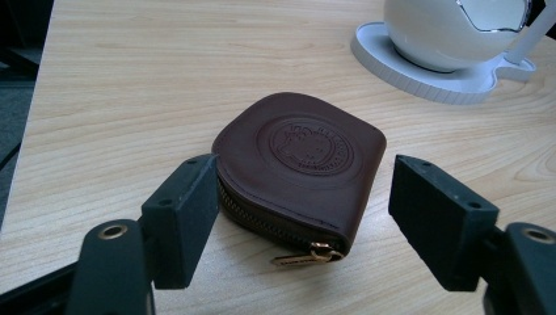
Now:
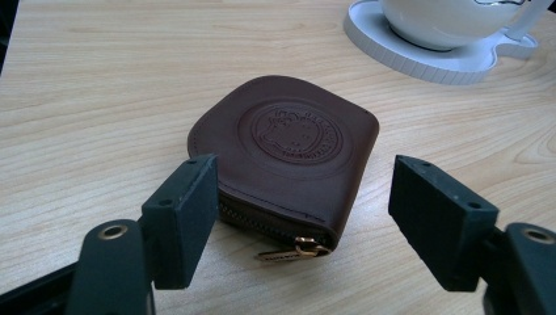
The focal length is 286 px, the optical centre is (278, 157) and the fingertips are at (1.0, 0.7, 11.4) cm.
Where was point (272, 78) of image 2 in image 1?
[286, 94]
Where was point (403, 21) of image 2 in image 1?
[407, 43]
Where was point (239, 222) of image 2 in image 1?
[258, 227]
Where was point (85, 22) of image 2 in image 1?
[111, 39]
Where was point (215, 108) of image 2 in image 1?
[235, 121]
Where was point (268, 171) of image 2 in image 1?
[286, 180]
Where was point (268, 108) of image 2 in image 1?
[284, 122]
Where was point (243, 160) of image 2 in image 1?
[262, 170]
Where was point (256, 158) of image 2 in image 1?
[274, 168]
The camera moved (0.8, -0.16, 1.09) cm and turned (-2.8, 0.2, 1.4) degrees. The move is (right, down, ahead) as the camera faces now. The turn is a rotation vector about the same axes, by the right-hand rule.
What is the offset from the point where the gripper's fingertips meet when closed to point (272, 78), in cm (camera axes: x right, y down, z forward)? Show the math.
In image 1: (286, 94)
Lens distortion: small, but the parallax is too slight for a reliable depth
Depth by eye: about 18.4 cm
Right of the camera = (x - centre x) * depth / focal length = (272 - 278) * 18.4 / 286 = -0.4 cm
Down from the camera = (y - centre y) * depth / focal length = (78 - 157) * 18.4 / 286 = -5.1 cm
Offset = (right, down, depth) - fingertips = (-0.4, -5.1, 18.4) - (1.0, 0.7, 11.4) = (-1.4, -5.8, 7.0) cm
Would closing now pinch that exact spot? no
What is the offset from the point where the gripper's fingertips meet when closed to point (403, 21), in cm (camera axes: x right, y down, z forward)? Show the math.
In image 1: (407, 43)
Lens distortion: small
With the camera's turn undone = (407, 43) rotated by (2.8, -0.2, -1.4) degrees = (405, 23)
Shift in x = 405 - 403 = 2 px, too small to triangulate
Depth by eye: about 27.6 cm
Right of the camera: about 12.2 cm
Down from the camera: about -13.3 cm
Offset = (right, down, depth) - fingertips = (12.2, -13.3, 27.6) - (1.0, 0.7, 11.4) = (11.2, -14.0, 16.2) cm
Would closing now pinch that exact spot? no
